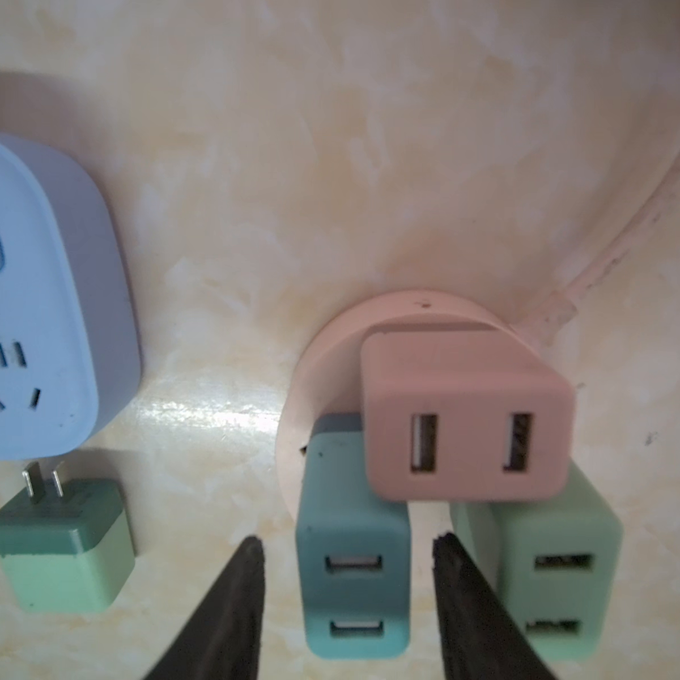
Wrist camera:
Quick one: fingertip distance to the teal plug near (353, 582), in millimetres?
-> 10 millimetres
